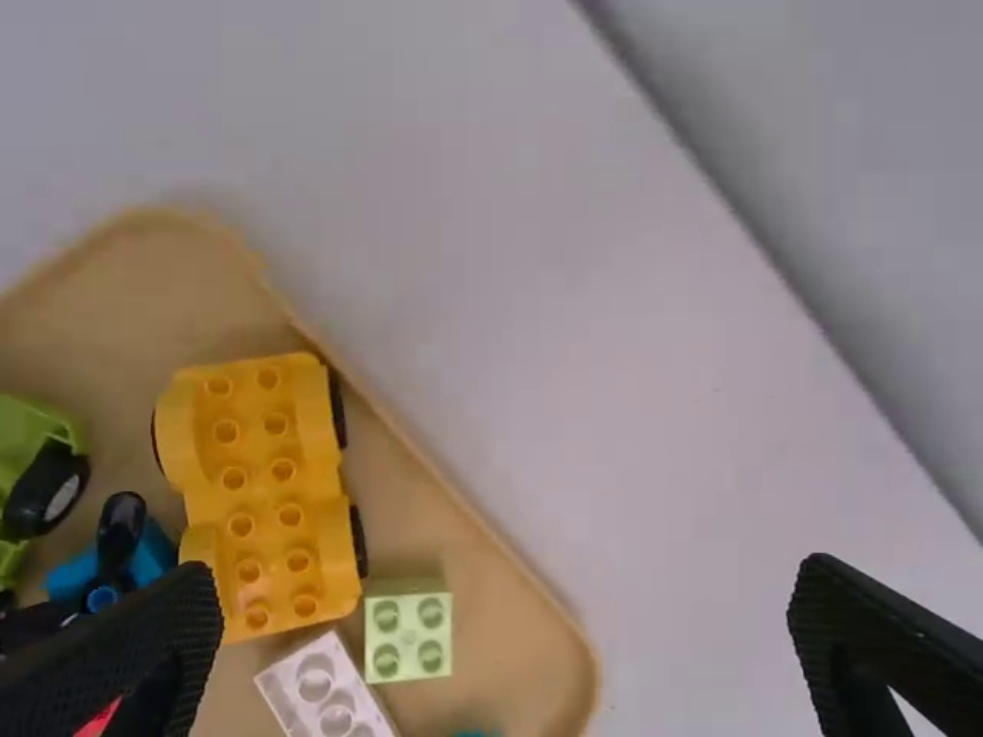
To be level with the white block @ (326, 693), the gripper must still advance 8 centimeters.
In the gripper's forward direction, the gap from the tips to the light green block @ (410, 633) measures 9 centimeters.
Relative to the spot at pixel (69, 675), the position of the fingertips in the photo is higher.
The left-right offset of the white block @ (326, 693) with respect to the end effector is 7 centimeters left.
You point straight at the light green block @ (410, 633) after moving 4 centimeters left and 11 centimeters down.
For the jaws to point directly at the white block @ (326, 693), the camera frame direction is down.
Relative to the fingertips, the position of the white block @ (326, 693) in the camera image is lower.
